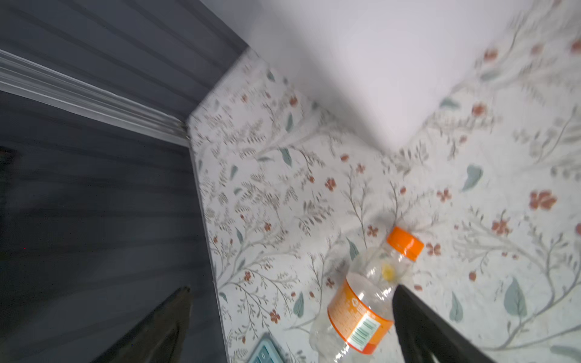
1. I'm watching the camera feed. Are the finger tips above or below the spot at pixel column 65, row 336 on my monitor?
above
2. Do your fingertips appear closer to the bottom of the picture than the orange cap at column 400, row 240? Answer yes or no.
yes
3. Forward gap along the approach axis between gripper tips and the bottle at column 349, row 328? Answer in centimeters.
5.4
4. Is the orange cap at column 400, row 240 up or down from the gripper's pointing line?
down
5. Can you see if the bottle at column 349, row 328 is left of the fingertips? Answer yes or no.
no
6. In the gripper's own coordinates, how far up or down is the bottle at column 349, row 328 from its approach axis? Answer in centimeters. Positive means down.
11.8
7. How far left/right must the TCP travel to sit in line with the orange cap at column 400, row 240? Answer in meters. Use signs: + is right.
0.107
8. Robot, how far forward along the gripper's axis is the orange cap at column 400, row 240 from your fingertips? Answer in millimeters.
88
